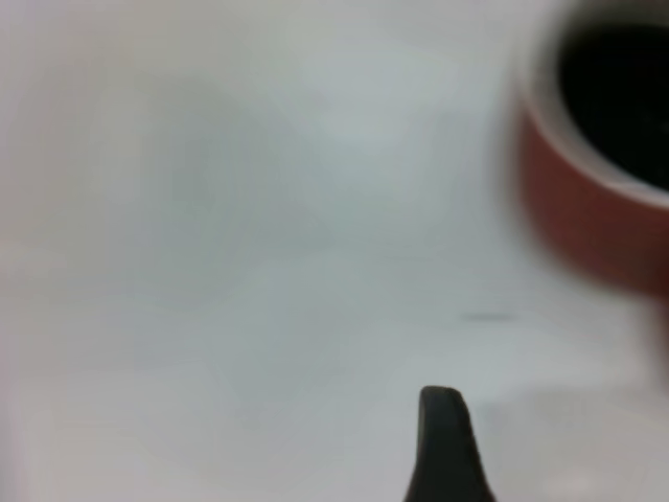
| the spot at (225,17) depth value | 0.281 m. |
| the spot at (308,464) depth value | 0.216 m. |
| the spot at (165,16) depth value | 0.286 m. |
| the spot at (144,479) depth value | 0.226 m. |
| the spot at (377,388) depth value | 0.216 m. |
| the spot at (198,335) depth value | 0.235 m. |
